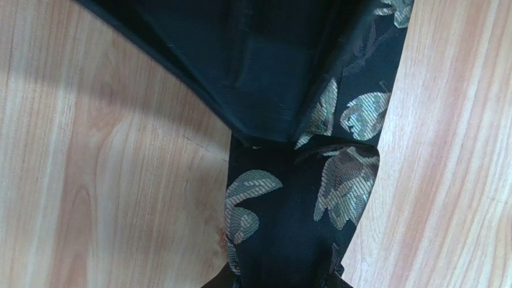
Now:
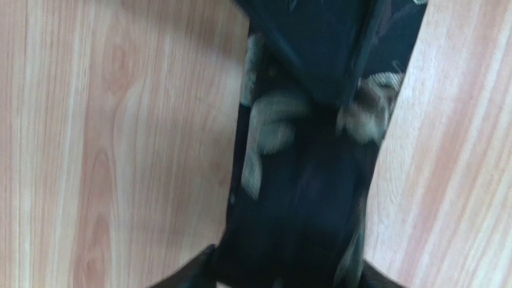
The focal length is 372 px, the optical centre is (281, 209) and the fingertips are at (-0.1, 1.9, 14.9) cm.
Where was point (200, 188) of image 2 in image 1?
[185, 226]
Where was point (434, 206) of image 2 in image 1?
[414, 243]
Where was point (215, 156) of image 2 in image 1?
[201, 194]
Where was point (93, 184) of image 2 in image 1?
[71, 222]
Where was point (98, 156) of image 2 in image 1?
[79, 193]
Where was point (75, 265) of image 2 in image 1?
out of view
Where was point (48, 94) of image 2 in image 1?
[29, 128]
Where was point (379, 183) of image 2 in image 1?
[362, 223]
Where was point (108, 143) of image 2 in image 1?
[91, 180]
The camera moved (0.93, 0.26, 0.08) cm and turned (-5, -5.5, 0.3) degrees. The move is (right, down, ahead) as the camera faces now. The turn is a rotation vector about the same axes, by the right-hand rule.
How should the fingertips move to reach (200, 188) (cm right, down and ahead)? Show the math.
In image 1: (185, 226)
Lens distortion: small
Without the rotation = (185, 226) rotated by (5, 5.5, -0.3) degrees = (222, 194)
Parallax in x = 222 - 200 = 22 px
Pixels from centre = 222 - 281 = -59 px
Depth = (focal length * move right - pixels from centre * move ahead) / parallax = (372 * 0.93 - (-59) * 0.08) / 22 = (345.96 - (-4.72)) / 22 = 350.68 / 22 = 15.9 cm
Right of the camera = (x - centre x) * depth / focal length = (200 - 281) * 15.9 / 372 = -3.5 cm
Down from the camera = (y - centre y) * depth / focal length = (188 - 209) * 15.9 / 372 = -0.9 cm
Offset = (right, down, depth) - fingertips = (-3.5, -0.9, 15.9) - (-0.1, 1.9, 14.9) = (-3.4, -2.8, 1.0) cm
Between the fingers? no
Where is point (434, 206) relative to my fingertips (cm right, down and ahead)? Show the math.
In image 1: (414, 243)
Lens distortion: small
Without the rotation = (414, 243) rotated by (5, 5.5, -0.3) degrees = (455, 210)
Parallax in x = 455 - 434 = 21 px
Pixels from centre = 455 - 281 = 174 px
Depth = (focal length * move right - pixels from centre * move ahead) / parallax = (372 * 0.93 - 174 * 0.08) / 21 = (345.96 - 13.92) / 21 = 332.04 / 21 = 15.8 cm
Right of the camera = (x - centre x) * depth / focal length = (434 - 281) * 15.8 / 372 = 6.5 cm
Down from the camera = (y - centre y) * depth / focal length = (206 - 209) * 15.8 / 372 = -0.1 cm
Offset = (right, down, depth) - fingertips = (6.5, -0.1, 15.8) - (-0.1, 1.9, 14.9) = (6.6, -2.0, 0.9) cm
Between the fingers? no
